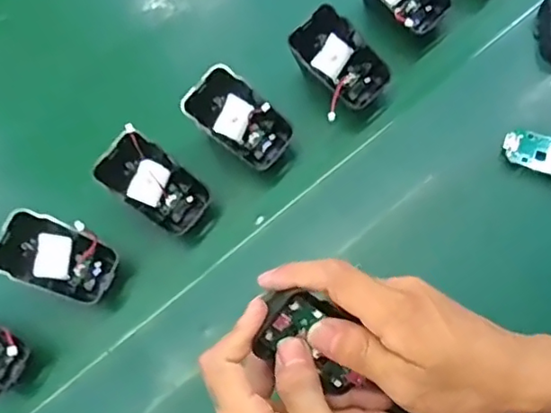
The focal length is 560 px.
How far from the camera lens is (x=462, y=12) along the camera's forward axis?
18.04 inches

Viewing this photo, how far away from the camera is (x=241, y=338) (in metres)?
0.286

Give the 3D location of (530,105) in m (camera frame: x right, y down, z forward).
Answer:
(0.186, -0.072, 0.398)

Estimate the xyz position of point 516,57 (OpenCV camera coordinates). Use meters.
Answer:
(0.182, -0.110, 0.419)

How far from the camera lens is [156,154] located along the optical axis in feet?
1.367

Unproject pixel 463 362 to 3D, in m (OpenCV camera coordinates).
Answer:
(0.095, 0.079, 0.264)

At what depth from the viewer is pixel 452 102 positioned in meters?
0.422

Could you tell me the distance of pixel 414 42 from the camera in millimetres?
455

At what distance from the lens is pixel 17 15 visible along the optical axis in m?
0.597

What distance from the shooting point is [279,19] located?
530 millimetres

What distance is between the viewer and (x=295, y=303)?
11.49 inches

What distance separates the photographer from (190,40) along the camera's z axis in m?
0.567
